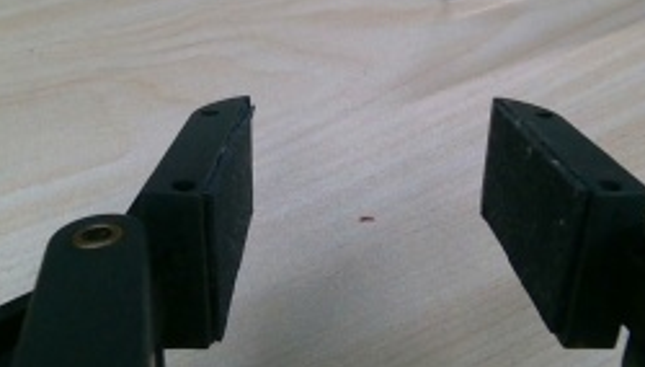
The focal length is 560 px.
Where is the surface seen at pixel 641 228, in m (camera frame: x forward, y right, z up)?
(0.075, 0.043, -0.006)

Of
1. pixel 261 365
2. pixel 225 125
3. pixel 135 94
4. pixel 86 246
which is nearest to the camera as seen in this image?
pixel 86 246

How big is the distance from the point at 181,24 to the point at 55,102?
42mm

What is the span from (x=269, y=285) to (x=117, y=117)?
0.062 metres

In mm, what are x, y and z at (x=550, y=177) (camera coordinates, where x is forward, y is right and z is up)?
(81, 33, 1)

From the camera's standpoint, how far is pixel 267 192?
0.142m

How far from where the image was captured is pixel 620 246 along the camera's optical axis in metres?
0.076

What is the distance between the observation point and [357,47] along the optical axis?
0.166 m

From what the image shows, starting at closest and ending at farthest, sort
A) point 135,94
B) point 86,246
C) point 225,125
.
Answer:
point 86,246
point 225,125
point 135,94

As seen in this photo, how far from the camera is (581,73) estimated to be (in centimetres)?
16.6

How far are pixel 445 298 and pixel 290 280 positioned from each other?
3.6cm

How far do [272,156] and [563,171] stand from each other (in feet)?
0.274

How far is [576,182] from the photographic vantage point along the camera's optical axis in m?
0.076

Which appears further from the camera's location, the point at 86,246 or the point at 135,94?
the point at 135,94

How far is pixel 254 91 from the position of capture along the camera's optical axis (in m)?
0.156

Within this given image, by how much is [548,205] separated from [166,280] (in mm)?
56

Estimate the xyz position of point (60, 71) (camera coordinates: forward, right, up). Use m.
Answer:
(0.155, -0.073, 0.031)

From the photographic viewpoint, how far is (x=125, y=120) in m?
0.149

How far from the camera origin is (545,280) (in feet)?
0.280

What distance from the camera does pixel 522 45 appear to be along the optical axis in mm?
170

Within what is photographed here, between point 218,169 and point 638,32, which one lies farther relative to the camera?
point 638,32

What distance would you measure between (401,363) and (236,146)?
0.064 meters
